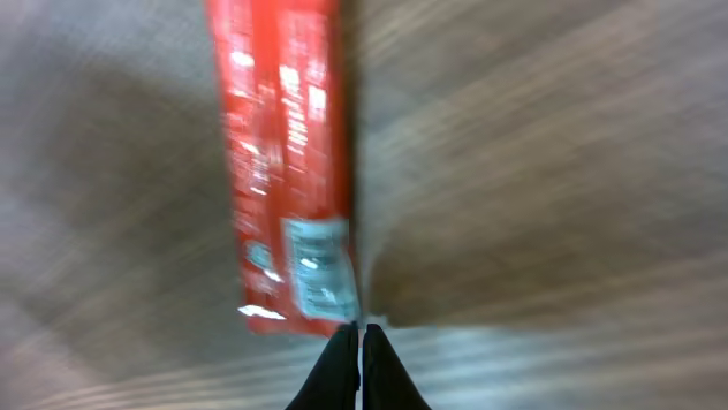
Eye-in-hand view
what is distance of pixel [97, 285] to the camera
Use inches.
Pixel [97, 285] lies at roughly 5.9 inches from the camera.
what is distance of pixel [44, 357] to the camera
Use inches.
Pixel [44, 357] lies at roughly 7.5 inches from the camera.
what is distance of pixel [469, 55] to the camera
Use inches.
Pixel [469, 55] lies at roughly 2.9 inches from the camera.
what is distance of pixel [12, 311] to the camera
Use inches.
Pixel [12, 311] lies at roughly 7.3 inches from the camera.
